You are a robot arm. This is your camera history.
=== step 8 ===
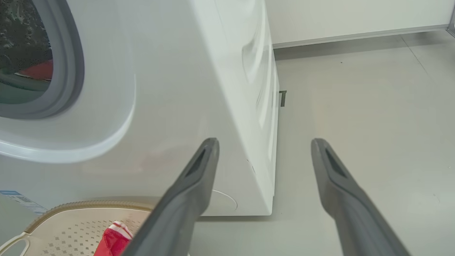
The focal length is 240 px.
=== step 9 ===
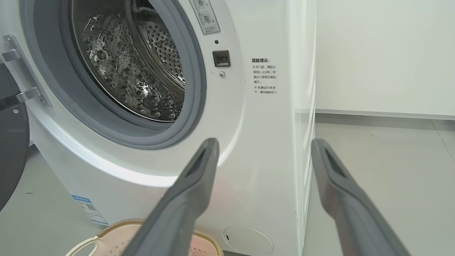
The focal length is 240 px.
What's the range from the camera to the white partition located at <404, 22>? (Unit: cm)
67
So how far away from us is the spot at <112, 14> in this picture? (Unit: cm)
70
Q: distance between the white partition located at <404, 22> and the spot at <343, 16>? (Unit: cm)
18
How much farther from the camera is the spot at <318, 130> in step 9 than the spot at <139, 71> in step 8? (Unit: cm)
71
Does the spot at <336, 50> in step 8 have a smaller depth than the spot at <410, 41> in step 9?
no
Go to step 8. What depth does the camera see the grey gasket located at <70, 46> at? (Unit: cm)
27
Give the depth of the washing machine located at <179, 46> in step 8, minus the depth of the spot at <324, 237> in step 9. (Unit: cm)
-32
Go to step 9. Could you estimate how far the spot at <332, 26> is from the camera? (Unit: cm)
75
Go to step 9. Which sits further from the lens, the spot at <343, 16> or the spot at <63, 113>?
spot at <343, 16>
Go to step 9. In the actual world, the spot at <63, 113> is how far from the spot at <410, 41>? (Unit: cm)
94
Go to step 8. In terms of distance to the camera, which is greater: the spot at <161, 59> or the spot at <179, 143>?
spot at <179, 143>
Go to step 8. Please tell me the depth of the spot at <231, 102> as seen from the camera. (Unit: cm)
27
